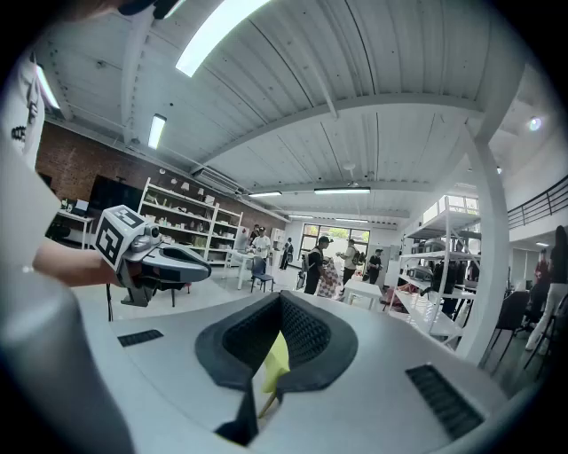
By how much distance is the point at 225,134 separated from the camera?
2054 mm

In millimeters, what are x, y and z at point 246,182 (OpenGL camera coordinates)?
(-1198, 1358, -4156)

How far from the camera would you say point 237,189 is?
4298 mm

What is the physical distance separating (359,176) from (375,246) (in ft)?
12.320

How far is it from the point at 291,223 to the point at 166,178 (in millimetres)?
4814

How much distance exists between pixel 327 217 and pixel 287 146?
11.941 ft

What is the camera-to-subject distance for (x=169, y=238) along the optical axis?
2812 millimetres

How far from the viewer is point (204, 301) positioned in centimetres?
195.9

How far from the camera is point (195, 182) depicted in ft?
12.225

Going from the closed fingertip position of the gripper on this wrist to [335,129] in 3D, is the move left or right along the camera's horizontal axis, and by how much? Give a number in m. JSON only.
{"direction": "right", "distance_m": 0.746}

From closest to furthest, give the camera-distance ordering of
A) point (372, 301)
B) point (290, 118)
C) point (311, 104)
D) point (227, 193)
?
1. point (311, 104)
2. point (290, 118)
3. point (372, 301)
4. point (227, 193)

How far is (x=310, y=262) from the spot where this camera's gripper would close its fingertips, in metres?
2.500

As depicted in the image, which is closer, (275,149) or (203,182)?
(275,149)

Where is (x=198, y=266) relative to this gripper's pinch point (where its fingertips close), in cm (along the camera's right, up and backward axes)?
(-13.2, -1.7, -8.7)

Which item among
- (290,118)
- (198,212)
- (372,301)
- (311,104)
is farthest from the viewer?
(198,212)

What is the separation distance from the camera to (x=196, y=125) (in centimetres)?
181.4

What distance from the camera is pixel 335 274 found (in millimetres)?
2311

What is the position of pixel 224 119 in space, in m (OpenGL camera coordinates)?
(-0.930, 1.651, -1.692)

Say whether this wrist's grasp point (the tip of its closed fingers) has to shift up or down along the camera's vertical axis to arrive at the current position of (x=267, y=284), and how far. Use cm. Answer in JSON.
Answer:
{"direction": "down", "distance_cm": 159.8}

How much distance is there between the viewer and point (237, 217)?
4.952m

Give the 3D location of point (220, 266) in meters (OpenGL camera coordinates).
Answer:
(-2.088, -1.414, -4.122)

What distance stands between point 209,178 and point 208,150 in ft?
3.299

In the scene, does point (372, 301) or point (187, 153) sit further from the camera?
point (187, 153)

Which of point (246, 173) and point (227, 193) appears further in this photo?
point (227, 193)

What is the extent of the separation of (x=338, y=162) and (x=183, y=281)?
2.782 meters

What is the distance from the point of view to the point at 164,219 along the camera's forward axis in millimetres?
2943

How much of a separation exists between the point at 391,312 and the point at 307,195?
390.0 cm
